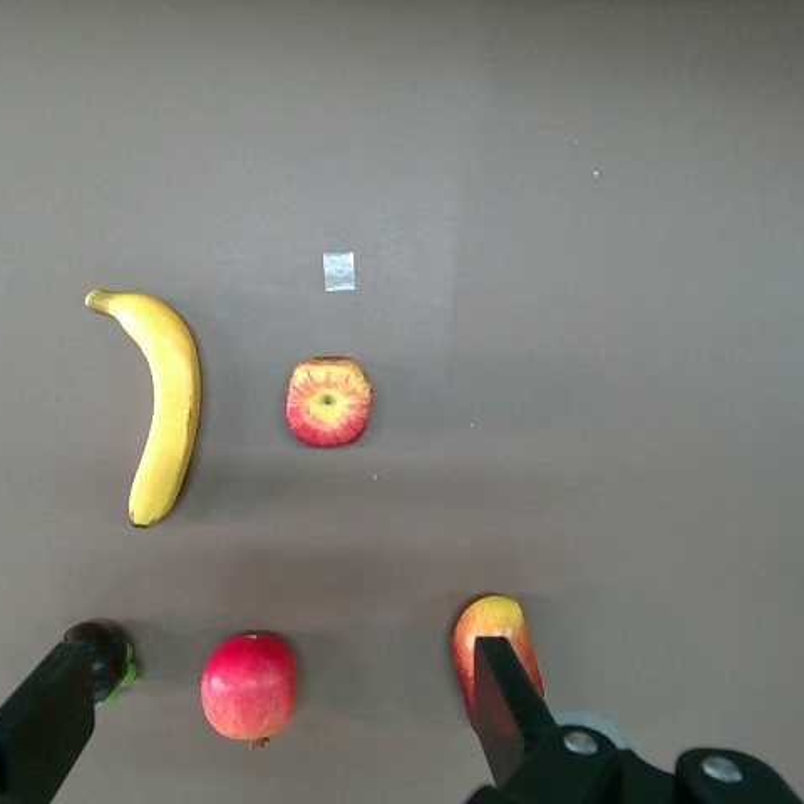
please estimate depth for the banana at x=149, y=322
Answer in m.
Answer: The depth is 0.498 metres.
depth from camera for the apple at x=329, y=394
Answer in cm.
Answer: Somewhere near 46.8 centimetres.
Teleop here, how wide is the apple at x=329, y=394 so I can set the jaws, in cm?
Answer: It's about 6.1 centimetres across.
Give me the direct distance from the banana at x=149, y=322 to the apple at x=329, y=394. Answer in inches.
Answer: About 6.0 inches.
